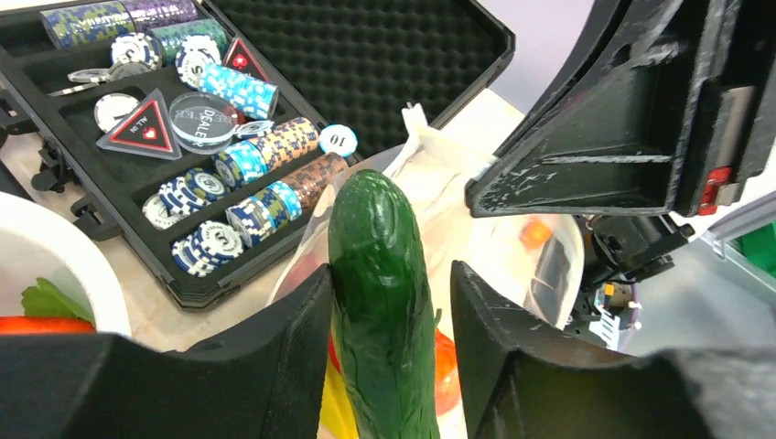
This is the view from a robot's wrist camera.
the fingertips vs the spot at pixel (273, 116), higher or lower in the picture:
lower
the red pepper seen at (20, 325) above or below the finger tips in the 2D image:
below
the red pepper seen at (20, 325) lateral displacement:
left by 9 inches
